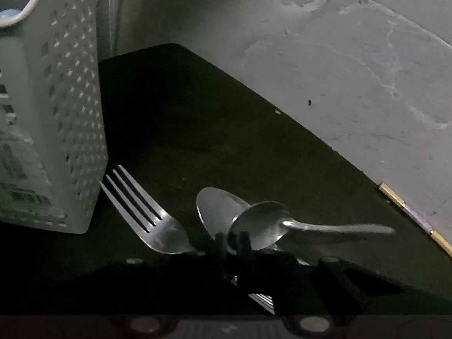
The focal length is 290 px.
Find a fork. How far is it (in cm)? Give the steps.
Pixel: (145, 216)
Edges: (134, 233), (161, 206)
Span in the image = sqrt((161 - 134)^2 + (233 - 206)^2) = 38 px
Physical span ≈ 2.7 cm
Depth = focal length * physical span / span in the image = 290 * 2.7 / 38 = 20.6 cm
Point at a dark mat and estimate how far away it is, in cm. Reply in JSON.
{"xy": [210, 117], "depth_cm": 26.6}
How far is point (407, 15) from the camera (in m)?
0.163
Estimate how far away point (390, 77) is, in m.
0.202
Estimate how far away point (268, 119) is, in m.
0.277
